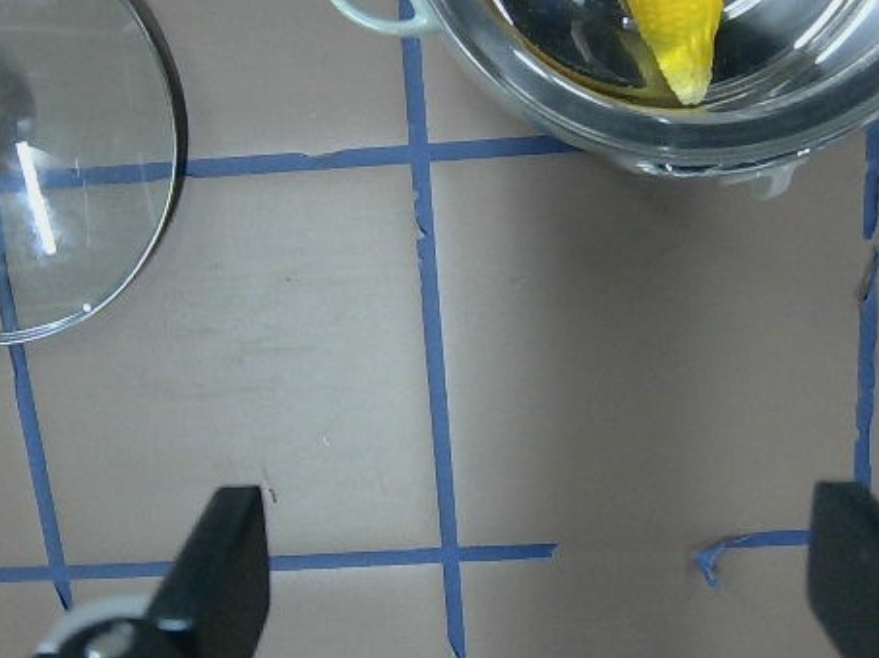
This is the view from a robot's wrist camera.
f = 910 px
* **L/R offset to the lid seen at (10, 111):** Left 26.7 cm
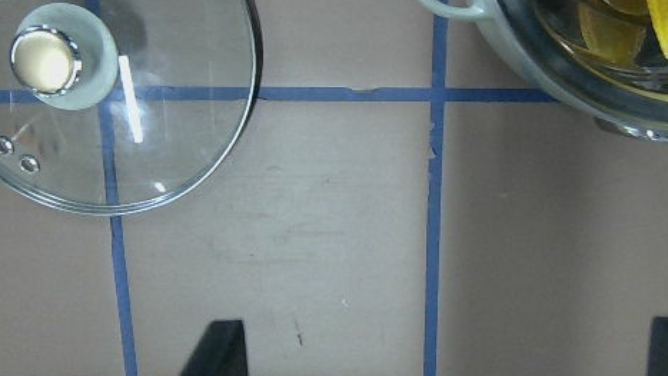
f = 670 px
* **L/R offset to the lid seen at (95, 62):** Left 21.3 cm
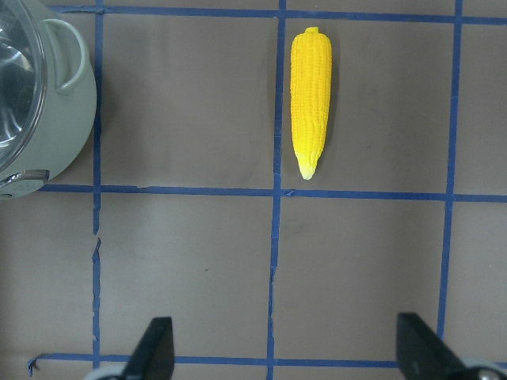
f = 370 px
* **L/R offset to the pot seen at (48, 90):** Left 21.7 cm
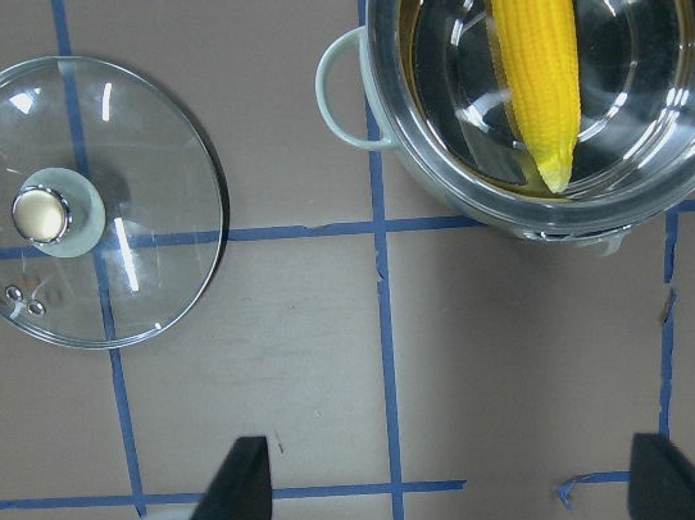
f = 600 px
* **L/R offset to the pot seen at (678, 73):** Right 16.9 cm
